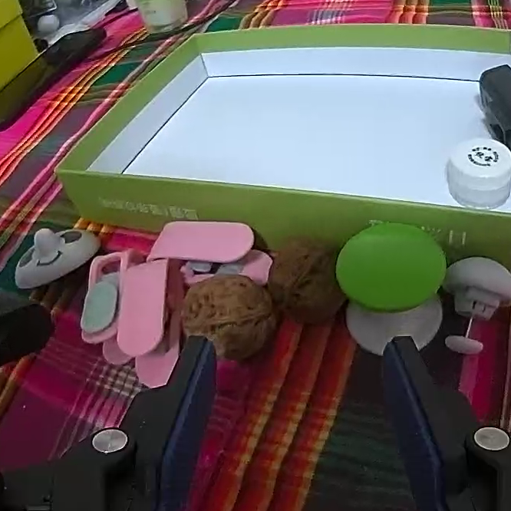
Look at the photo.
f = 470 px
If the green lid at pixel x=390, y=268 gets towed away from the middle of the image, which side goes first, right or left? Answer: right
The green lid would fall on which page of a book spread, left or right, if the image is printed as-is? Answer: right
